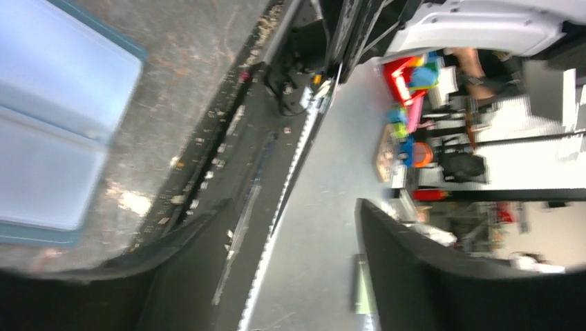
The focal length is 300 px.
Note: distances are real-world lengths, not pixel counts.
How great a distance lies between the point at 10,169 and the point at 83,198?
0.04 m

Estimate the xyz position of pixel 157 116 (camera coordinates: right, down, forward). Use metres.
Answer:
(-0.122, -0.044, 0.259)

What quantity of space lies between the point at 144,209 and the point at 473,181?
426.3 cm

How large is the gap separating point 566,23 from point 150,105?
451mm

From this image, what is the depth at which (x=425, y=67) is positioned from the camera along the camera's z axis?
30.31 inches

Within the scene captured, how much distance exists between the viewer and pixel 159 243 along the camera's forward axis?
9.0 cm

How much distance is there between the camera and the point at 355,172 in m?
0.59

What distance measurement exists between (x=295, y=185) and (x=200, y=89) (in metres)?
0.18

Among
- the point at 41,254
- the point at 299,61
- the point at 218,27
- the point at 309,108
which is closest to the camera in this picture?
the point at 41,254

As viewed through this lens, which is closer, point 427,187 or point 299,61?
point 299,61

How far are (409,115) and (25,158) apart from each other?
0.81 metres

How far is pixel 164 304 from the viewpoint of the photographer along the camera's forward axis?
7.2 cm

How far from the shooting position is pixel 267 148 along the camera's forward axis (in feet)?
1.23

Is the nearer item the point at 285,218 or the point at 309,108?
the point at 285,218

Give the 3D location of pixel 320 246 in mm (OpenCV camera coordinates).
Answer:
(36, 123, 463)

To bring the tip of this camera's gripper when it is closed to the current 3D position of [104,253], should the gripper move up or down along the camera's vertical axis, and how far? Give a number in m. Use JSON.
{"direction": "down", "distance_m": 0.045}

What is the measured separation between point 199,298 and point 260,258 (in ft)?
0.85

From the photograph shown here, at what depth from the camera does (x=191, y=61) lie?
29.1 centimetres

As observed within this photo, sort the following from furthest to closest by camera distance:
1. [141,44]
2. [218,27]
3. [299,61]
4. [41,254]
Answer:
[299,61]
[218,27]
[141,44]
[41,254]

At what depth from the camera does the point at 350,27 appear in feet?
0.45

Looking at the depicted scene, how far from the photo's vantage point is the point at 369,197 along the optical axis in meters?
0.64

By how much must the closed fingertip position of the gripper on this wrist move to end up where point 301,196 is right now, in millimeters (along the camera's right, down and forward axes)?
(7, 24, 281)

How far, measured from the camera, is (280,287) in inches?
14.89

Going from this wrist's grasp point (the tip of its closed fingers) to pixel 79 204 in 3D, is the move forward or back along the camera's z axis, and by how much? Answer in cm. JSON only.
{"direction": "forward", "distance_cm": 4.9}

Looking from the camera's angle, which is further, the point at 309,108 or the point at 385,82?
the point at 385,82

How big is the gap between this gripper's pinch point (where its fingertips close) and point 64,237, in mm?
159

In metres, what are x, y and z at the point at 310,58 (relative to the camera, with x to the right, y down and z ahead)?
(0.018, -0.150, 0.415)
